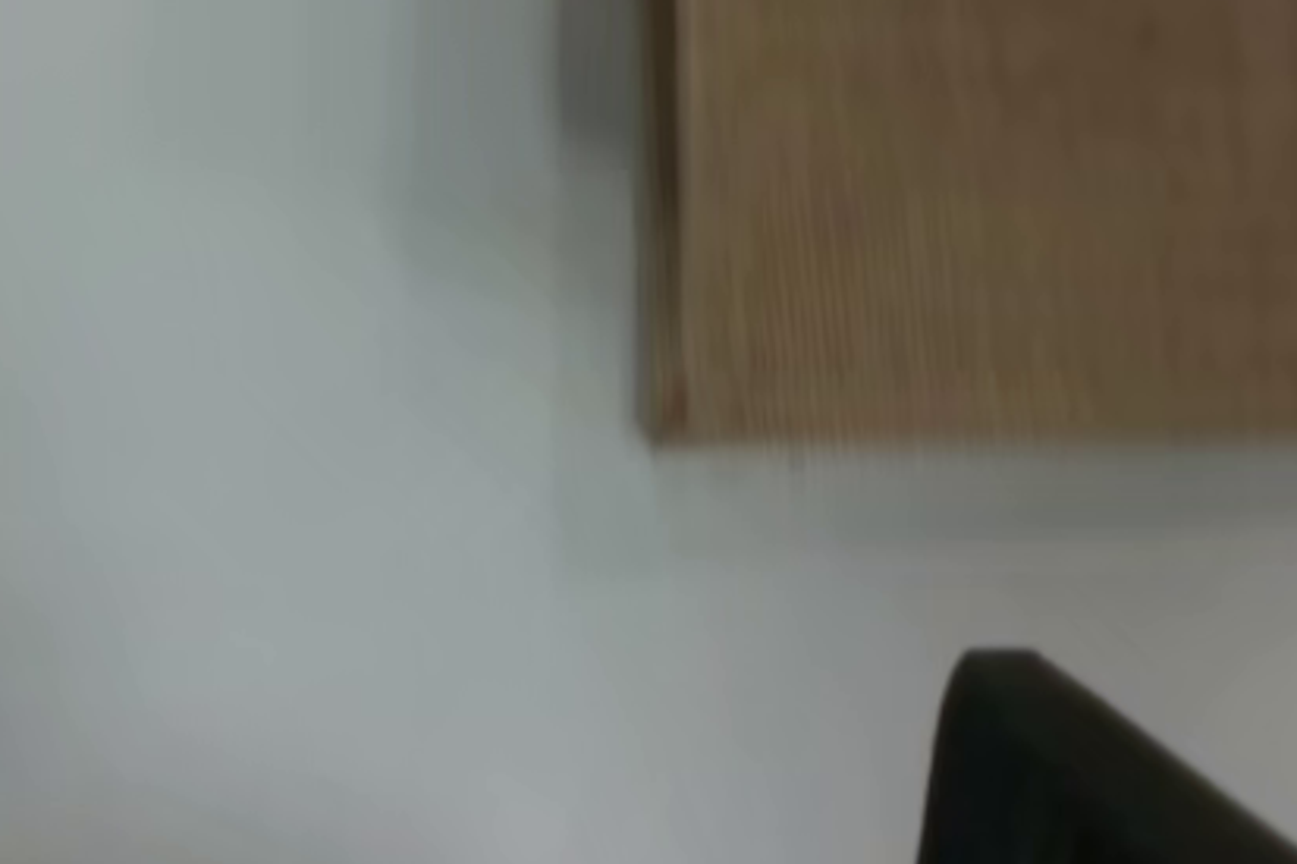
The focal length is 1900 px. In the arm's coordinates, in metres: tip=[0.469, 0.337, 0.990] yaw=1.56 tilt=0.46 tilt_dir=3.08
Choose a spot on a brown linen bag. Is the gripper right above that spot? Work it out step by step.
Brown linen bag: at (990, 7)
Spot straight below the gripper: (364, 548)
Gap right in the picture: about 0.116 m
Gap up in the picture: about 0.099 m
Picture right, in the arm's axes = (cos(yaw), sin(yaw)) = (cos(1.56), sin(1.56)) = (0.011, 1.000)
Picture up, in the arm's axes = (-sin(yaw), cos(yaw)) = (-1.000, 0.011)
Move = gap right * picture right + gap up * picture up = 0.116 * (0.011, 1.000) + 0.099 * (-1.000, 0.011) = (-0.098, 0.117) m
Target = tip + move = (0.469, 0.337) + (-0.098, 0.117) = (0.371, 0.454) m
Length of the move = sqrt((-0.098)^2 + 0.117^2) = 0.153 m
Lined up (within 0.02 m)? 0.153 >= 0.02, so no
